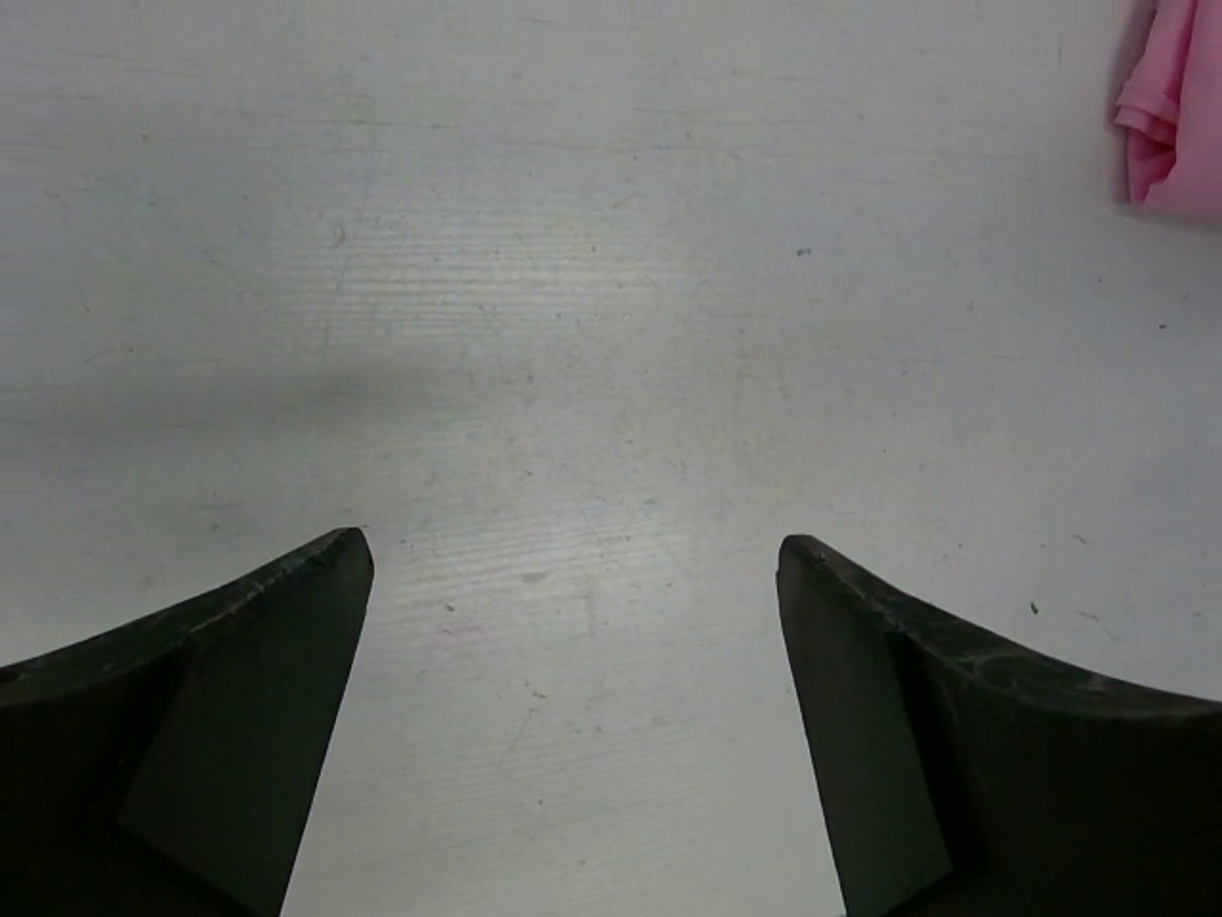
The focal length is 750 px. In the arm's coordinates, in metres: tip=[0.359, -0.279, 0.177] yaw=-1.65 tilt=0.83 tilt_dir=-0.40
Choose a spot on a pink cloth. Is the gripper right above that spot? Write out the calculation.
Pink cloth: pixel (1173, 90)
Going straight down, the gripper lands at: (456, 467)
Error right in the picture ~ 0.330 m
Error up in the picture ~ 0.172 m
Picture right, in the arm's axes = (cos(yaw), sin(yaw)) = (cos(-1.65), sin(-1.65)) = (-0.079, -0.997)
Picture up, in the arm's axes = (-sin(yaw), cos(yaw)) = (0.997, -0.079)
Move = error right * picture right + error up * picture up = 0.330 * (-0.079, -0.997) + 0.172 * (0.997, -0.079) = (0.145, -0.343) m
New position = tip + move = (0.359, -0.279) + (0.145, -0.343) = (0.504, -0.622) m
Distance to move = sqrt(0.145**2 + (-0.343)**2) = 0.372 m
Lined up (within 0.02 m)? 0.372 >= 0.02, so no
